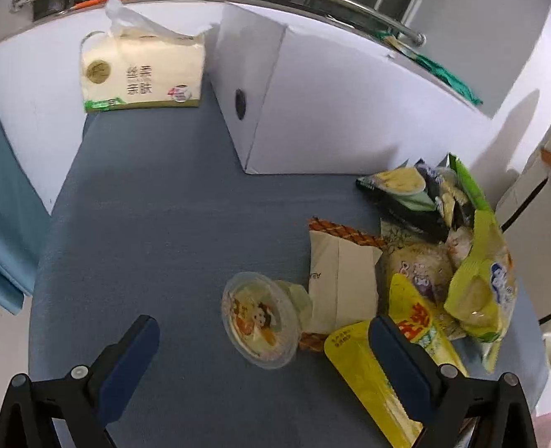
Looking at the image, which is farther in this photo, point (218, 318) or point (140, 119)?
point (140, 119)

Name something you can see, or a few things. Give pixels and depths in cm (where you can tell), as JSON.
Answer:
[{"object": "tissue pack", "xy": [142, 73], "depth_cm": 19.6}, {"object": "jelly cup", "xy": [261, 321]}]

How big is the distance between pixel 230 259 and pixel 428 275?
0.14m

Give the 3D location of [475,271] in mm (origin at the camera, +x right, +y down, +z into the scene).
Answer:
(144, 31, 139)

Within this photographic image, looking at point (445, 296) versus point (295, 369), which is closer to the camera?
point (295, 369)

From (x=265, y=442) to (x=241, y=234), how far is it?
12.5cm

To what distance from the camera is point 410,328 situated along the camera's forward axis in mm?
119

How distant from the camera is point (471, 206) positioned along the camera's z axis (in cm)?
22.8

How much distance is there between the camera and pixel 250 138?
0.18 metres

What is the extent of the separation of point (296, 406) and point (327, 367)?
0.093 feet

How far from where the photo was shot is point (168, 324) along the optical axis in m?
0.12

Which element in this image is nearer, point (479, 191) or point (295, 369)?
point (295, 369)

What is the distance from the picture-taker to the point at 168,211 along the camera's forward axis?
16.0 cm

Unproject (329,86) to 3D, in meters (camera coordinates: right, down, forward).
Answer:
(0.037, -0.093, 0.153)

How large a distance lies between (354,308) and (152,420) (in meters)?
0.12

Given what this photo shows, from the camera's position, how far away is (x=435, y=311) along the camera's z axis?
0.15m

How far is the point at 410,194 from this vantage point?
7.19 inches

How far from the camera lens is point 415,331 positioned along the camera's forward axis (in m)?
0.12
